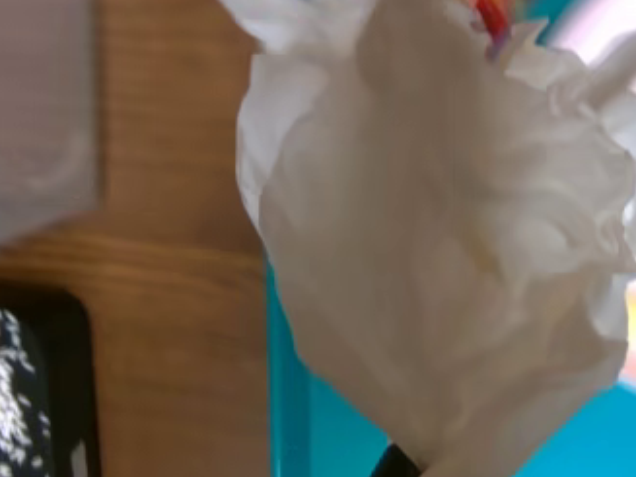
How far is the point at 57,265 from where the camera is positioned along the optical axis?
334 millimetres

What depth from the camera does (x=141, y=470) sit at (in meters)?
0.351

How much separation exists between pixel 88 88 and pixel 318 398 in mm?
177

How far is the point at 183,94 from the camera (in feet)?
0.965

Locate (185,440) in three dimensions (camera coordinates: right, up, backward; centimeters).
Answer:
(-6.6, -10.4, -33.8)

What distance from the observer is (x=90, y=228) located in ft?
1.062

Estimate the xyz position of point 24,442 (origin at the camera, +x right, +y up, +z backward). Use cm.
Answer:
(-15.3, -10.9, -36.2)

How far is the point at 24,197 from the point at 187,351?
0.350ft

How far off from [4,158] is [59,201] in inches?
1.26

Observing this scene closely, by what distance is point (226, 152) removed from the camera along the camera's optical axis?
0.967 feet

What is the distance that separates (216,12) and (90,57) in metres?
0.063

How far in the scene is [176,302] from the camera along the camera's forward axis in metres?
0.321

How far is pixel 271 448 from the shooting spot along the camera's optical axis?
1.018 feet

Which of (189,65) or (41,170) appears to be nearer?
(189,65)

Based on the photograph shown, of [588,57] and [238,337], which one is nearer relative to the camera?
[588,57]

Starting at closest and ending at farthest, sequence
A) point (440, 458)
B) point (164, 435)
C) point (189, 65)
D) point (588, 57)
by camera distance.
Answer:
1. point (440, 458)
2. point (588, 57)
3. point (189, 65)
4. point (164, 435)

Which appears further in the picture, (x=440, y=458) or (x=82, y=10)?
(x=82, y=10)

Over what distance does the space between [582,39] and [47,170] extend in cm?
24.7

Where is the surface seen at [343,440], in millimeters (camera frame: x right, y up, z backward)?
(13, -99, -310)

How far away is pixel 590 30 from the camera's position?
224 millimetres

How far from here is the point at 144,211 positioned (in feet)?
1.028

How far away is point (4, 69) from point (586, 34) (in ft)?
0.843

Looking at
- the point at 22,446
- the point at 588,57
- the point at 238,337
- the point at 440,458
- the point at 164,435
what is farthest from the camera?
the point at 22,446
